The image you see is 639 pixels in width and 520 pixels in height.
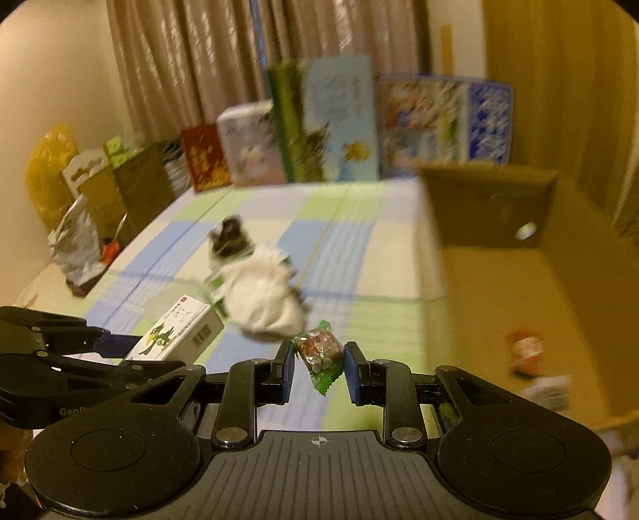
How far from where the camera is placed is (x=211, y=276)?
0.381 meters

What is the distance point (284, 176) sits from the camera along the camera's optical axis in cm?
62.5

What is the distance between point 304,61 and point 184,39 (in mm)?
1308

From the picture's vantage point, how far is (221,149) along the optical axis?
620 millimetres

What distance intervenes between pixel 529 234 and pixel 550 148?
0.397 meters

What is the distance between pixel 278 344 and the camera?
0.320 m

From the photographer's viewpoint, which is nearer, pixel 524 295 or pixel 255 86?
pixel 524 295

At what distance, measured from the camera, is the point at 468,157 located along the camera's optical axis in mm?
524

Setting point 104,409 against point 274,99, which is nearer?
point 104,409

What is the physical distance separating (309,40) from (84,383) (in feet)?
5.007

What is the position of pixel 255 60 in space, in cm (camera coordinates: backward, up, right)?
(-116.8, 106.2, -31.5)

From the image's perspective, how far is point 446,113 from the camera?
1.584 feet

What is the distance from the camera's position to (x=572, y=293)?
274mm

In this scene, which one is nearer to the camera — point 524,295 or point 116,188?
point 524,295

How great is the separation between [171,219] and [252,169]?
21.3 centimetres

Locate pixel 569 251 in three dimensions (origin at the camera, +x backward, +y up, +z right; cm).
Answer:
(-28.0, 3.2, 31.8)

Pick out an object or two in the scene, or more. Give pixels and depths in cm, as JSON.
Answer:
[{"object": "open cardboard box", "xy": [491, 208], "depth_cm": 34.6}, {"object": "small green candy packet", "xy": [320, 352], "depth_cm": 13.2}]

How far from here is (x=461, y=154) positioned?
525 mm
